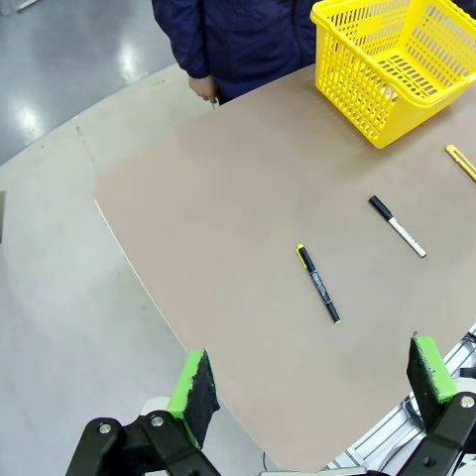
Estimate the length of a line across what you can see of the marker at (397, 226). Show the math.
Physical span ≈ 13.5 cm
Edge pixels: (371, 197), (423, 256)
Apparent span = √((423 − 371)² + (256 − 197)²) = 79 px
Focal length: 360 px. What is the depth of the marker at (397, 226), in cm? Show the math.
Depth = focal length × physical span / apparent span = 360 × 13.5 / 79 = 61.5 cm
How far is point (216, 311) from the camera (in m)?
0.515
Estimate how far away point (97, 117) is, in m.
1.597
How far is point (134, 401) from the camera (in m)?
1.212
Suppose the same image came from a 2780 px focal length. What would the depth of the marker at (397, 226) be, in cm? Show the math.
Depth = focal length × physical span / apparent span = 2780 × 13.5 / 79 = 475.1 cm
